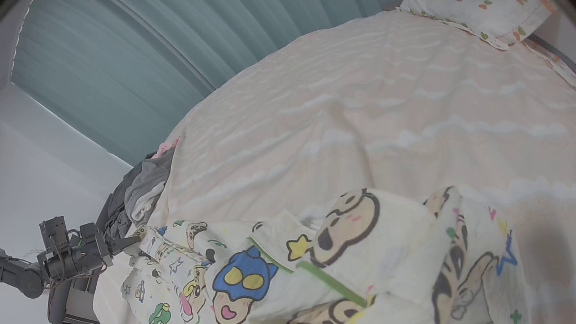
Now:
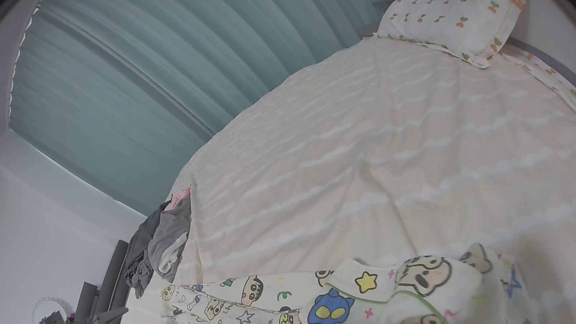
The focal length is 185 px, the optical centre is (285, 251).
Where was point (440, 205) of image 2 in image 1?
[417, 151]
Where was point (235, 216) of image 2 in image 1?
[207, 162]
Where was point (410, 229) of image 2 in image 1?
[375, 174]
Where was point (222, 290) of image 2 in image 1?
[173, 231]
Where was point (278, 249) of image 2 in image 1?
[234, 192]
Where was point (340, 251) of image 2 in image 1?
[291, 194]
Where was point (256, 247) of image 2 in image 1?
[216, 191]
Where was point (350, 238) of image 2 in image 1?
[304, 180]
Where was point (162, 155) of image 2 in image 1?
[161, 108]
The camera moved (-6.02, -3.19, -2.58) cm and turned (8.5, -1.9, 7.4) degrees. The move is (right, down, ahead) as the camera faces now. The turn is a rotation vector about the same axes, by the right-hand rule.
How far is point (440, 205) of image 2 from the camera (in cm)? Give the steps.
Match in image 1: (417, 151)
Lens distortion: too large to triangulate
Depth by eye ≈ 16.3 cm
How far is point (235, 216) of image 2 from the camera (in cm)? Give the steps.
Match in image 1: (207, 162)
Lens distortion: too large to triangulate
Depth by eye ≈ 40.7 cm
